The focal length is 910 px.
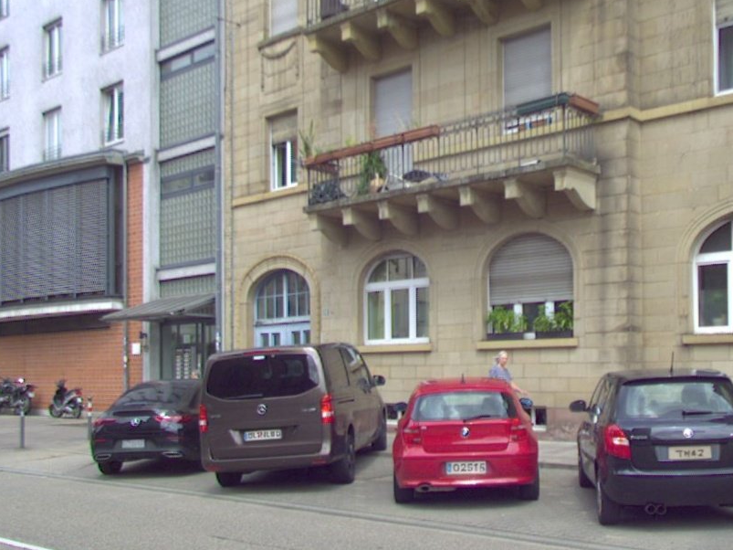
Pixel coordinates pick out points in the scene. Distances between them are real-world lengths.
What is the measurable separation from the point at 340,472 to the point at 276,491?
3.02 feet

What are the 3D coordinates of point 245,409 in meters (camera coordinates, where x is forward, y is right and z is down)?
(11.69, -1.54, 1.69)

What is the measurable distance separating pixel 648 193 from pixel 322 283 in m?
7.85

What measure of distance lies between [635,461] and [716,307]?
24.0 feet

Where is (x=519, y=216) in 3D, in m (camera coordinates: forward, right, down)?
(16.49, 2.80, -1.04)

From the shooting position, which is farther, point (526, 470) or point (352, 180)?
point (352, 180)

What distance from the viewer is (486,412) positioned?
11236mm

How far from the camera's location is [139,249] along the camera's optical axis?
2617 cm

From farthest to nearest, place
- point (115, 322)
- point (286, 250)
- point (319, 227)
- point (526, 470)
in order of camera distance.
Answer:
point (115, 322), point (286, 250), point (319, 227), point (526, 470)

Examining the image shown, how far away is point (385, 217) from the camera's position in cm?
1764

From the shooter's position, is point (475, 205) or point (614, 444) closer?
point (614, 444)

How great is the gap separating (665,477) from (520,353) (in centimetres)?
801

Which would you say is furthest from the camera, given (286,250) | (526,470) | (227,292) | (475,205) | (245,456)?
(227,292)

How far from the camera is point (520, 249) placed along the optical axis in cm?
1667

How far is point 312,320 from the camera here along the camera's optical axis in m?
20.9

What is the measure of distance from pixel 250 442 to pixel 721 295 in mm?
8046

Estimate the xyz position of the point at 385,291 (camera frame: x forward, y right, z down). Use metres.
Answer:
(19.08, 0.42, 0.35)

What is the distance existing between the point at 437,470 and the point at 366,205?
8756 mm

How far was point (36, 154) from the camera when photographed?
30811mm

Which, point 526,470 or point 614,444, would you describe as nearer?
point 614,444

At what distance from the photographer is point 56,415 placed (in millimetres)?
27349

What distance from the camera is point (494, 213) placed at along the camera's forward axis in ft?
54.7

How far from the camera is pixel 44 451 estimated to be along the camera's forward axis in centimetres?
1879
